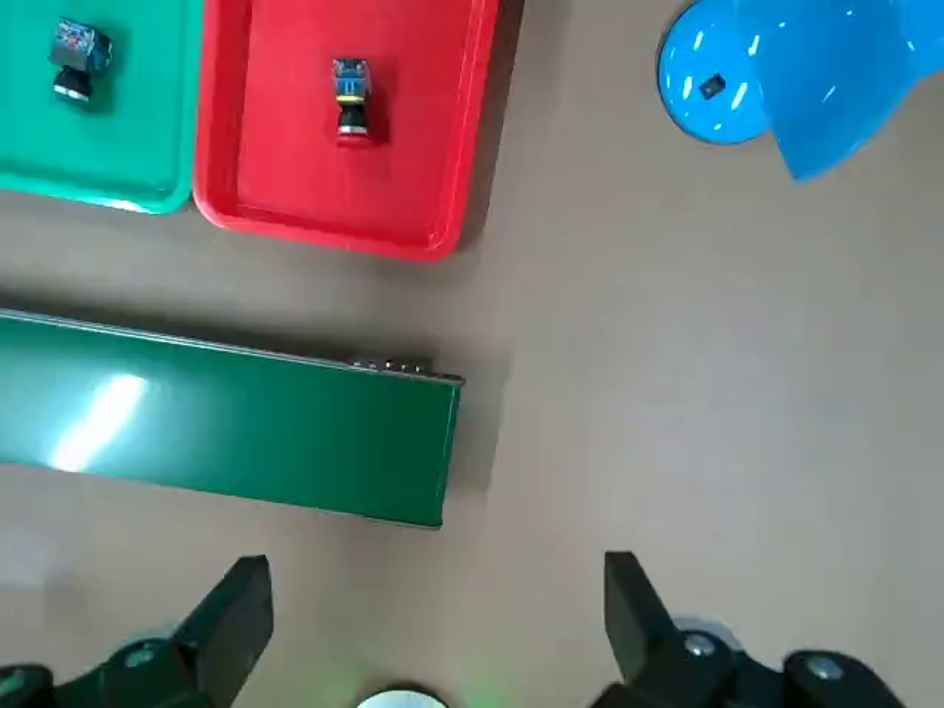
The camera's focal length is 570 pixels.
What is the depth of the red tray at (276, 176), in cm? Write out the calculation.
True span: about 26.1 cm
Edge pixels: (200, 112), (477, 131)
Span in the image = sqrt((477 - 200)^2 + (131 - 112)^2) = 278 px
Depth = focal length * true span / span in the image = 570 * 26.1 / 278 = 53.5 cm
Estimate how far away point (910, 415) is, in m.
0.634
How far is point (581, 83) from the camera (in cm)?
55.9
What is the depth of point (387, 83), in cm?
55.5
